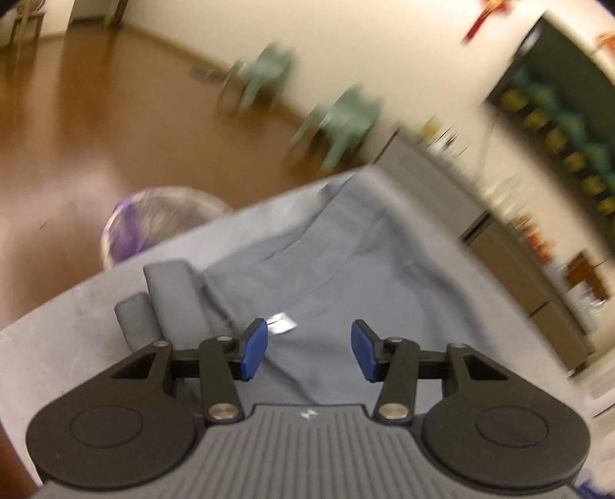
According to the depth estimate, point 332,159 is 5.1ft from the camera.
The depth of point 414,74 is 4.4ft.
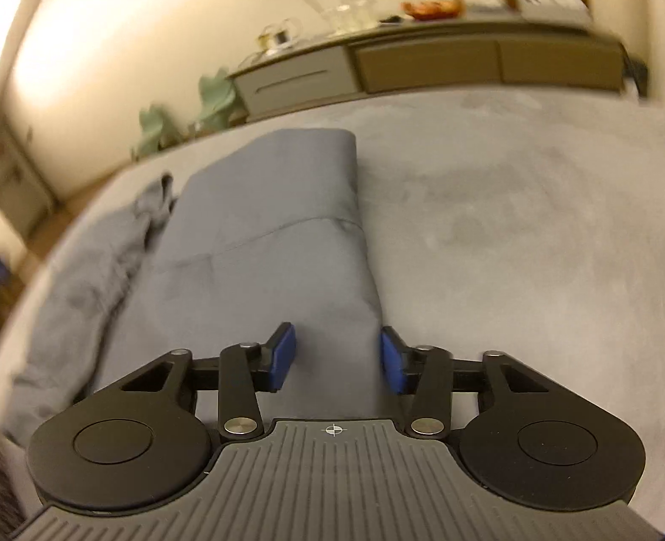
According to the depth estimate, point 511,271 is 0.6ft from the camera.
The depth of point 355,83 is 4.0ft.
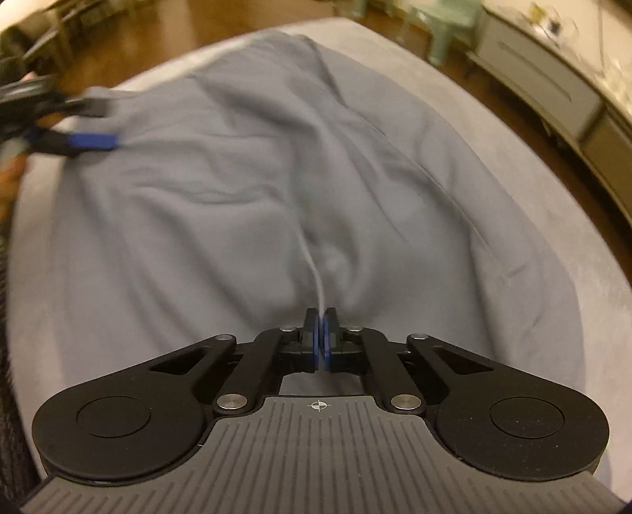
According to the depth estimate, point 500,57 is 2.9ft from the camera.
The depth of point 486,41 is 2.9ft.
